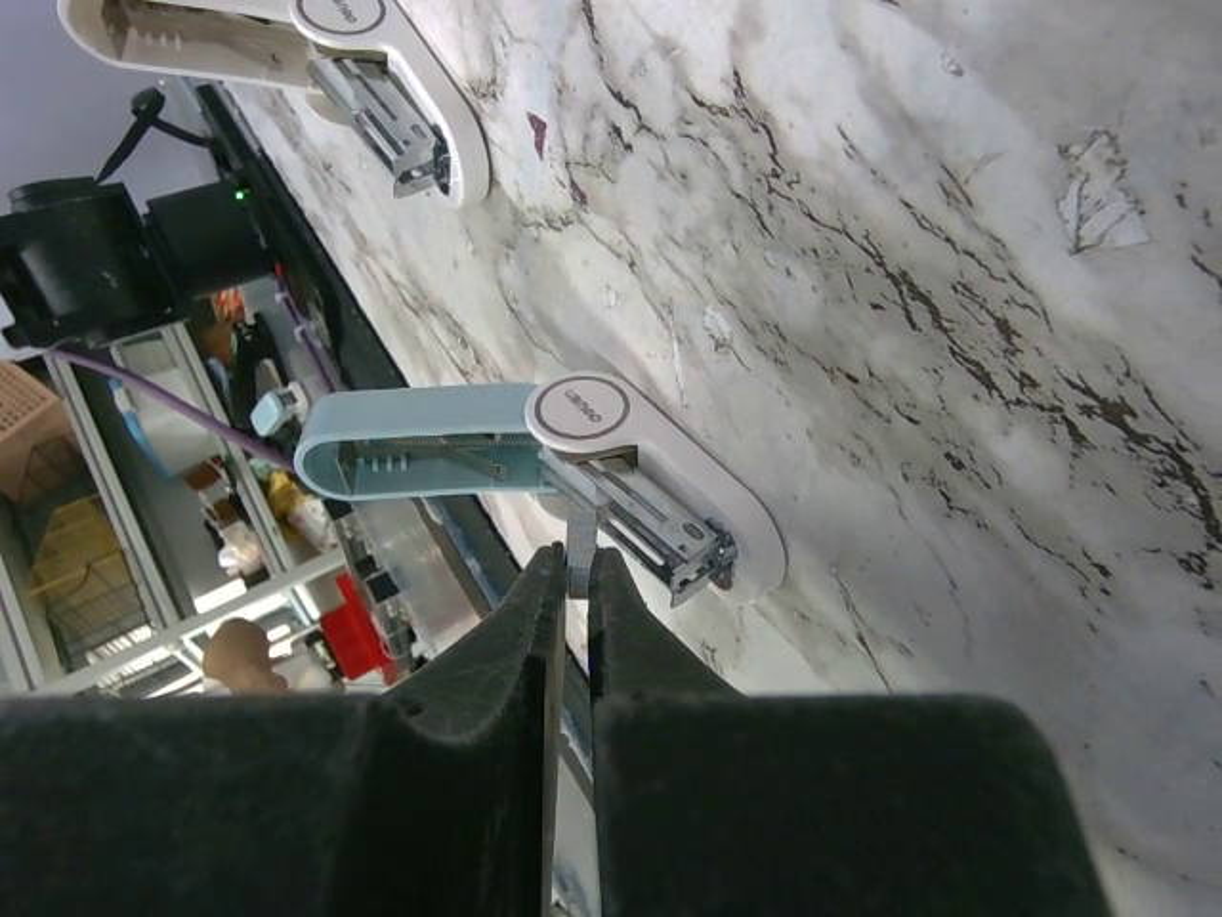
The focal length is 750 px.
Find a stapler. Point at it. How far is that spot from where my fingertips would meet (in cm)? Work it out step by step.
Where the fingertips would meet: at (587, 562), depth ≈ 14.9 cm
Stapler: at (579, 438), depth ≈ 16.0 cm
Forward = object depth − fingertip depth = 16.0 − 14.9 = 1.1 cm
Right of the fingertips ≈ -0.2 cm
Down from the fingertips ≈ -2.5 cm
Straight-line distance = √(forward² + right² + down²) = √(1.1² + (-0.2)² + (-2.5)²) = 2.7 cm
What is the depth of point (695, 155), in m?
0.12
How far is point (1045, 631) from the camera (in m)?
0.10
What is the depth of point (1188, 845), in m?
0.10
